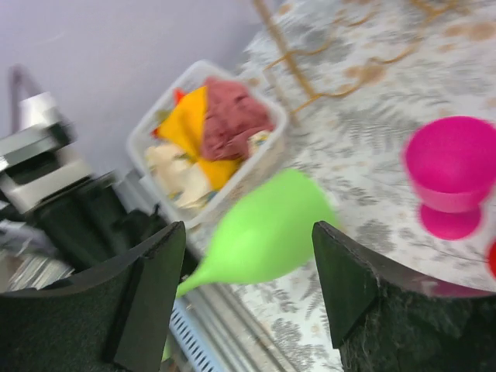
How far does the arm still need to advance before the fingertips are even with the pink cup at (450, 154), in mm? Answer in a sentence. In the gripper's forward direction, the gap from the tips to the pink cup at (450, 154) measures 163 millimetres.
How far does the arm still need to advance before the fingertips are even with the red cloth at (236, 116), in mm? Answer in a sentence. In the gripper's forward direction, the gap from the tips to the red cloth at (236, 116) measures 359 millimetres.
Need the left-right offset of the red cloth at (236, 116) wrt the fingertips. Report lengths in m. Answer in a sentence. Lining my fingers up with the red cloth at (236, 116) takes a sideways move of 0.025 metres to the left.
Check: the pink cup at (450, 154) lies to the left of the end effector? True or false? False.
